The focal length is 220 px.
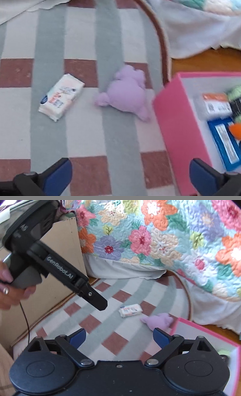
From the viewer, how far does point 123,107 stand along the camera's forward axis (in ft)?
1.348

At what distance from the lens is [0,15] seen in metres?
0.403

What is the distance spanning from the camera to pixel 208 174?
106 mm

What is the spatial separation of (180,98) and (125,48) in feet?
0.667

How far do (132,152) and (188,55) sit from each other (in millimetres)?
298

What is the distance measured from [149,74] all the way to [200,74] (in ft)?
0.425

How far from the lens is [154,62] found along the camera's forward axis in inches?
20.03

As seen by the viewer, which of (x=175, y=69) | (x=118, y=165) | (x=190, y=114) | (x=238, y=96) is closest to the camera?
(x=190, y=114)

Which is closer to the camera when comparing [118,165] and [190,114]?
[190,114]

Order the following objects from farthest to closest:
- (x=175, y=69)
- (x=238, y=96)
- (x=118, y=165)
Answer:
1. (x=175, y=69)
2. (x=238, y=96)
3. (x=118, y=165)

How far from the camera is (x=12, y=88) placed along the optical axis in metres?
0.386

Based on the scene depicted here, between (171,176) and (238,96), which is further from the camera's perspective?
(238,96)

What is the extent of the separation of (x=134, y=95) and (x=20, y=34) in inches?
10.96

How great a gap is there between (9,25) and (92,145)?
0.313 meters

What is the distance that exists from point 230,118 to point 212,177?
44.2 cm

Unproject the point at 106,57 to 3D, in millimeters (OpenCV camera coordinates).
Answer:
(-31, -90, 483)

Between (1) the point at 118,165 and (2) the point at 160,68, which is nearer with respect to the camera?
(1) the point at 118,165

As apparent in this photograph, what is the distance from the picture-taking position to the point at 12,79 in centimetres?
39.5

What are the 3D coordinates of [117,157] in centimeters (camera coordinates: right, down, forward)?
(-0.5, 10.4, 38.4)

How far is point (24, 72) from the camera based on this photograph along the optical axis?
0.410 meters

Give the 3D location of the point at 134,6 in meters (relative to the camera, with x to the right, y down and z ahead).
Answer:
(0.029, -0.200, 0.456)

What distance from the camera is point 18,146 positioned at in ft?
1.119

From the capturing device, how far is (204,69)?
0.571 m
